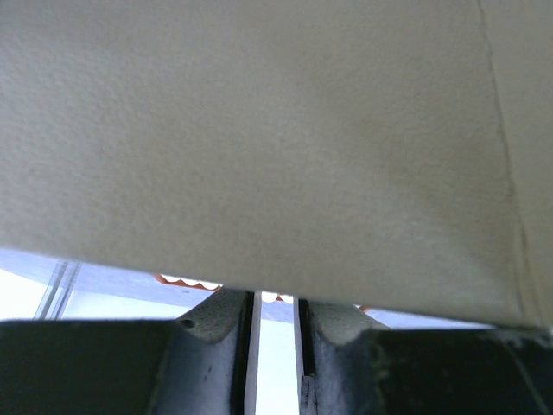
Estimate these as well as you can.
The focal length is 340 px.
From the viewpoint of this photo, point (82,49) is 5cm away.
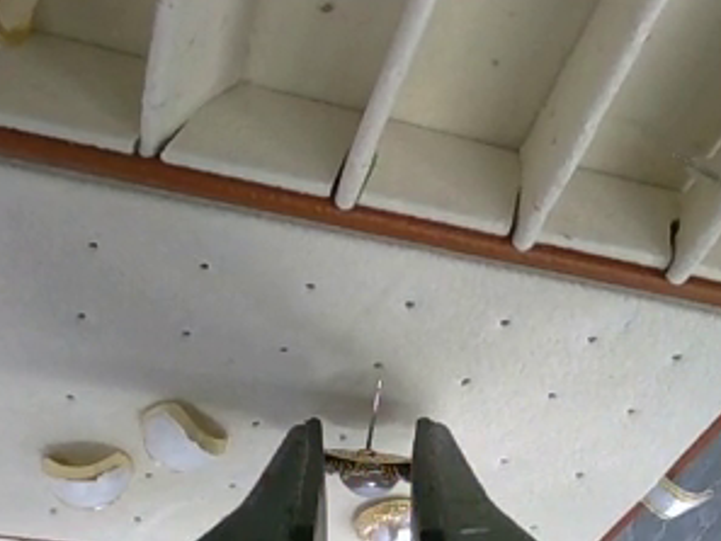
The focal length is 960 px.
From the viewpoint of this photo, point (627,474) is 16cm away.
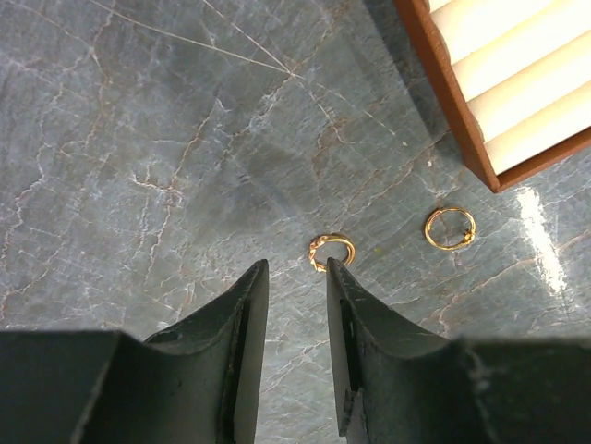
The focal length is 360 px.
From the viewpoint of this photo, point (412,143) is 14cm away.
